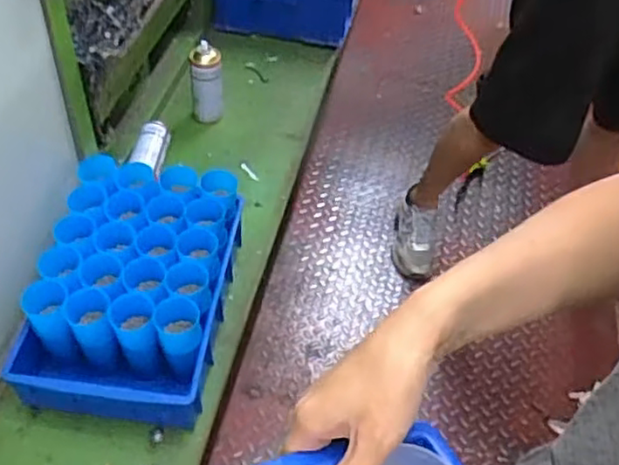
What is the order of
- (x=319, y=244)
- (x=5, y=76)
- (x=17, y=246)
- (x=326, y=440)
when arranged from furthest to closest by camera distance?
(x=319, y=244)
(x=17, y=246)
(x=5, y=76)
(x=326, y=440)

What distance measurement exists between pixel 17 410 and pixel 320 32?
1024mm

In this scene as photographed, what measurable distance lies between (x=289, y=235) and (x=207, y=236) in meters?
0.678

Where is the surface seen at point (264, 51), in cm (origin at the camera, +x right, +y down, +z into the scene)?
(-10.4, -41.3, 149.4)

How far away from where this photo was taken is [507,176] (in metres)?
1.819

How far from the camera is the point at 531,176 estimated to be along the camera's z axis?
6.005 ft

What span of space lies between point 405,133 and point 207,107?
0.798 meters

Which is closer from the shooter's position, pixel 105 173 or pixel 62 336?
pixel 62 336

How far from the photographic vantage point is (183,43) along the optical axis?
4.661ft

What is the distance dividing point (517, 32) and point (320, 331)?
761mm

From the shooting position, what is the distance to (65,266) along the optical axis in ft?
3.075

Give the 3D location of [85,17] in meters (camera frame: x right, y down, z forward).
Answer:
(-0.351, -0.335, 1.016)

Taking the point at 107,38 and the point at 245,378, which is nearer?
the point at 107,38

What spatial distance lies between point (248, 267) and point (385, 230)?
0.666 metres

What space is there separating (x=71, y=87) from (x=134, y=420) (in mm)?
514

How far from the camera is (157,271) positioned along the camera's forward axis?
0.959 metres

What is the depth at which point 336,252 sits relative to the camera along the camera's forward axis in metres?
1.654

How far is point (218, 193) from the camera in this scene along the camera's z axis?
1052mm

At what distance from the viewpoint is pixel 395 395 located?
1.185ft

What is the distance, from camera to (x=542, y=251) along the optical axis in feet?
1.329

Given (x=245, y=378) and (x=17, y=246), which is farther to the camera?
(x=245, y=378)

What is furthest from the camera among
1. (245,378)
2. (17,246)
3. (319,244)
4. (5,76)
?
(319,244)

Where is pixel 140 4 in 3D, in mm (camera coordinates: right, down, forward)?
(-284, -383, 1096)
